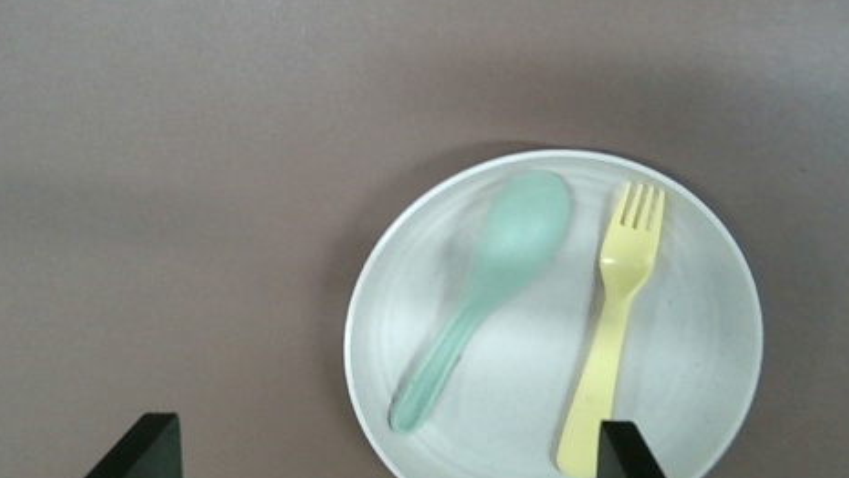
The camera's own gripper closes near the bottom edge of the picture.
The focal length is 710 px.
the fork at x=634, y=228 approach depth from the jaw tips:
18 centimetres
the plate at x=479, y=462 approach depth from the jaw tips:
20 centimetres
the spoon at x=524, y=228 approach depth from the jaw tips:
16 centimetres
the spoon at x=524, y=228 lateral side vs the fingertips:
right
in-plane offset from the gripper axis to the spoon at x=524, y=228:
5 centimetres to the right; 3 centimetres up
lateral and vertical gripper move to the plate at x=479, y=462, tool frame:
3 centimetres to the right; 10 centimetres down
